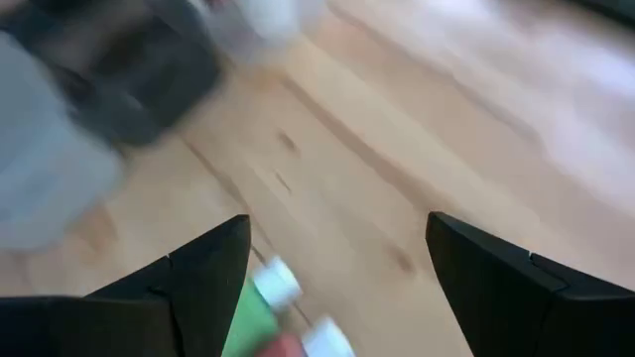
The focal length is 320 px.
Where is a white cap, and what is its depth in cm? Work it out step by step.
Pixel: (276, 284)
Endpoints: (262, 295), (292, 272)
Size in the image = √((292 − 262)² + (295 − 272)²) = 38 px
Physical size ≈ 2.5 cm
Depth = focal length × physical size / size in the image = 320 × 2.5 / 38 = 21.1 cm
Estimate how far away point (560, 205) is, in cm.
23.6
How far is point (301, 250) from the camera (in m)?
0.260
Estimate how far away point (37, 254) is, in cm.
30.3
